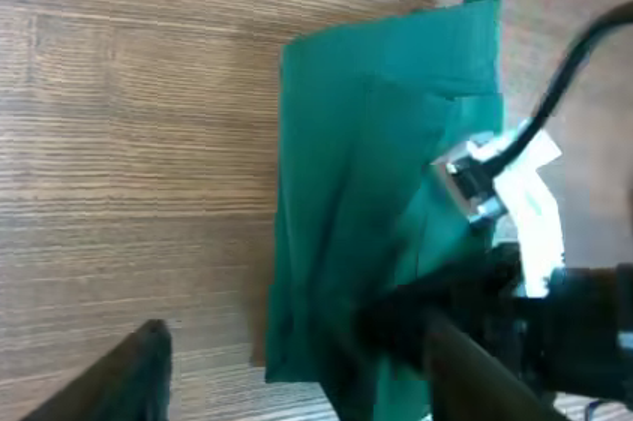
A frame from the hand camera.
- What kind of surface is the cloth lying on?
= A brown wood-grain surface
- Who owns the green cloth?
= The photo can't show who owns the green cloth.
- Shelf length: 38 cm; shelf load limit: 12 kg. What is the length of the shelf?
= The shelf is 38 cm long.
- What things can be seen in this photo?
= Green cloth, black cable with a connector, something white, black gripper parts, wood-grain surface
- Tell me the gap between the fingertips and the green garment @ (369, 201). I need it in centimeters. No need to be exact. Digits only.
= 19
